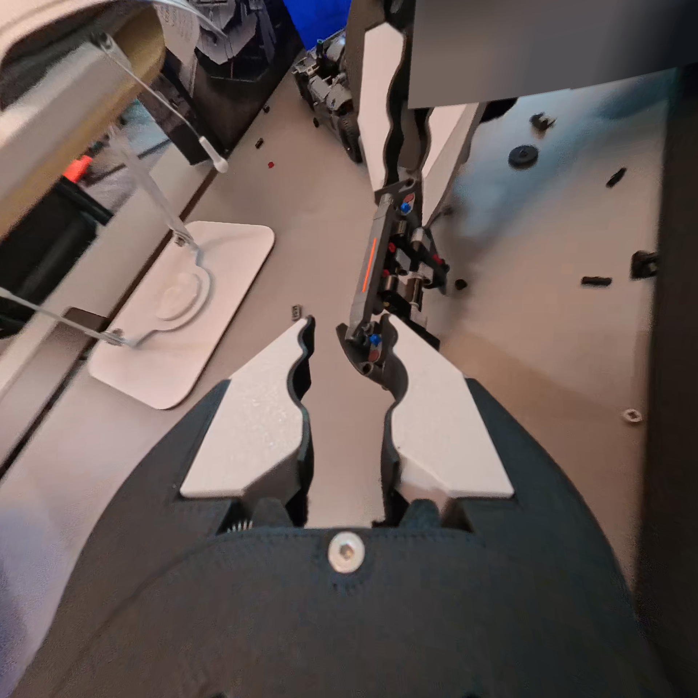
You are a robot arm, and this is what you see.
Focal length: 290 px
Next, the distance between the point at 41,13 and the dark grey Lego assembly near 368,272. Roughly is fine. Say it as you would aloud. Twenty-three centimetres.
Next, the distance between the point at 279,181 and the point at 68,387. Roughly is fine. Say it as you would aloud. Thirty-six centimetres.
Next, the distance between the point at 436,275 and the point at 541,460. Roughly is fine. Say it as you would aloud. Fourteen centimetres.
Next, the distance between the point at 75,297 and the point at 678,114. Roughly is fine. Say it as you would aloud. Sixty-eight centimetres.
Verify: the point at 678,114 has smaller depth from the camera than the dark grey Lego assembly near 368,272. No.
